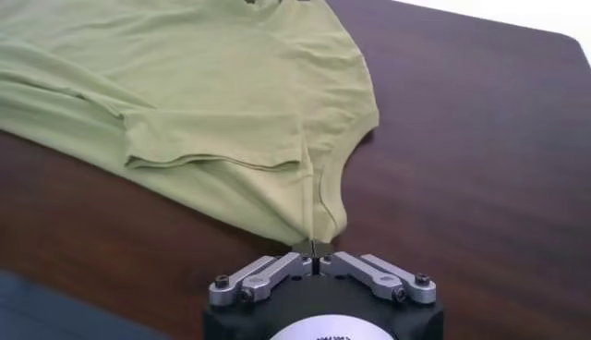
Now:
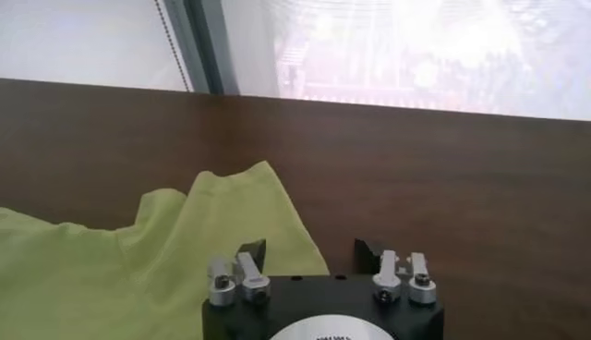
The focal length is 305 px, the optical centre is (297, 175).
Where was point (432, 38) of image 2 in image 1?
out of view
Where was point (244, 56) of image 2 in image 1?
out of view
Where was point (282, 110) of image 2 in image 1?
out of view
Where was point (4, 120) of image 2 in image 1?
out of view
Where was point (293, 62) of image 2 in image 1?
out of view
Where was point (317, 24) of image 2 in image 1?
out of view
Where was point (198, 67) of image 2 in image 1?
out of view
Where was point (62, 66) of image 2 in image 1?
out of view
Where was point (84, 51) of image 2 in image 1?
out of view
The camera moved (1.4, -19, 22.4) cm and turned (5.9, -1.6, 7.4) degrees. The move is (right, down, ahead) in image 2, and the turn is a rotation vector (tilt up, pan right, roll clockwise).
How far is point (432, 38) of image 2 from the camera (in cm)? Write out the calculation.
In image 1: out of view, so can't triangulate
Depth by eye ≈ 46.2 cm
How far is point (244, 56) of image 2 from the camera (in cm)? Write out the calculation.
In image 1: out of view, so can't triangulate
Depth by eye ≈ 53.8 cm
